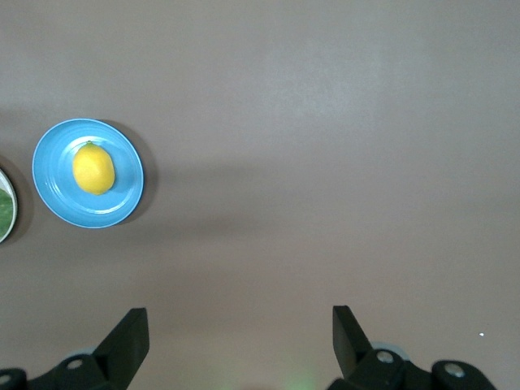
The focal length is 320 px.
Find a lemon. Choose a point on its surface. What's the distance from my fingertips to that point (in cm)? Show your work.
Where the fingertips would meet: at (241, 310), depth: about 16.4 cm
Lemon: at (93, 166), depth: about 51.4 cm
Forward = object depth - fingertip depth = 51.4 - 16.4 = 35.0 cm
Right of the fingertips: about -26.7 cm
Down from the fingertips: about -10.8 cm
Distance = sqrt(forward^2 + right^2 + down^2) = sqrt(35.0^2 + (-26.7)^2 + (-10.8)^2) = 45.3 cm
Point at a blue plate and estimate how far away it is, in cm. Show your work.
Position in the image: (84, 209)
Edge pixels: (32, 173), (143, 173)
Span in pixels = 143 - 32 = 111 px
Actual span: about 19.7 cm
Depth = focal length * actual span / span in pixels = 320 * 19.7 / 111 = 56.8 cm
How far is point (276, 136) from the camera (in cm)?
56.0
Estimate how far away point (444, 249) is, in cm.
60.1
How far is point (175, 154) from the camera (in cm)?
56.9
